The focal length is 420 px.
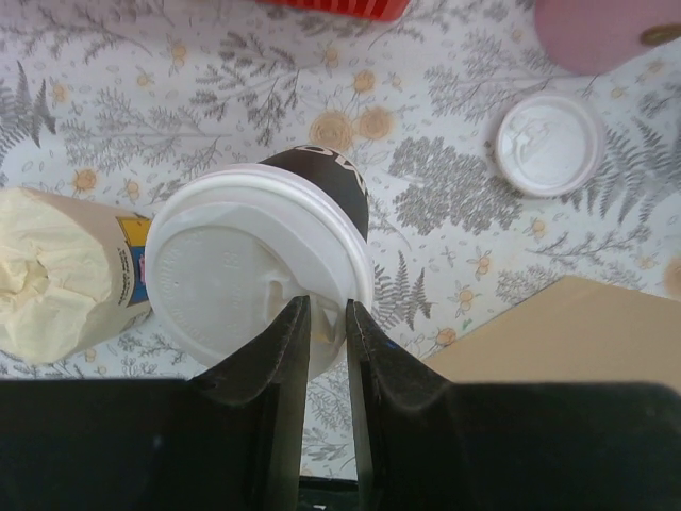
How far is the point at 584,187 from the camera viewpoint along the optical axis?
1.277ft

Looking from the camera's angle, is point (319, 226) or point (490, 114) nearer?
point (319, 226)

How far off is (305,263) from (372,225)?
0.26 meters

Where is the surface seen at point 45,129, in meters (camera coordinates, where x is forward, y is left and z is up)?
(0.383, 0.266, 0.121)

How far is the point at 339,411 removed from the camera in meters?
0.41

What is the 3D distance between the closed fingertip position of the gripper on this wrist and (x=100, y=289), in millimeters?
204

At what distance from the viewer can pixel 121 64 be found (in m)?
0.38

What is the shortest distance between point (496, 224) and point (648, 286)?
0.16 m

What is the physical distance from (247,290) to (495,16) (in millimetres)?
369

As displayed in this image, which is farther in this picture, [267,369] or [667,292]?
[667,292]

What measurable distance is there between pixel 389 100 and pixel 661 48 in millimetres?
252

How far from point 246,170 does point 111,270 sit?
195 mm

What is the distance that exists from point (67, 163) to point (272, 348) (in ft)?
1.27

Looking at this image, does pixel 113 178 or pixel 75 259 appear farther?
pixel 113 178

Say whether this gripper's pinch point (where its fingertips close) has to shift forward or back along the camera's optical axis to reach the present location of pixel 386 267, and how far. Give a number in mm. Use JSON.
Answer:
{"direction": "forward", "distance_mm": 246}

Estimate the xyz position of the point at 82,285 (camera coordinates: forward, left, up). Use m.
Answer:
(0.278, 0.168, -0.018)

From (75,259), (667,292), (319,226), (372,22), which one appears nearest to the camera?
(319,226)

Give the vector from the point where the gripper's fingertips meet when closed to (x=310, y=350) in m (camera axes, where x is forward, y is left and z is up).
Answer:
(0.000, 0.007, -0.015)

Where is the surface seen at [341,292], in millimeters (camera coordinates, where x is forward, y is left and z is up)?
(137, -3, -11)

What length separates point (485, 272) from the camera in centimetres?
39.6

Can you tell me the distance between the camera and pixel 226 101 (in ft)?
1.25

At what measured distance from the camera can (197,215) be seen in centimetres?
13.7

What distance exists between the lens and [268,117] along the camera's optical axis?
0.38 m

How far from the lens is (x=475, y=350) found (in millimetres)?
366

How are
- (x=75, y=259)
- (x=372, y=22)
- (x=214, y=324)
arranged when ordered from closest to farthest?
(x=214, y=324) → (x=75, y=259) → (x=372, y=22)

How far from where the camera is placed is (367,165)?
387mm

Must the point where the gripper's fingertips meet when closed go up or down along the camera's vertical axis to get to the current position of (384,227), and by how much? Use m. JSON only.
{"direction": "up", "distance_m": 0.048}
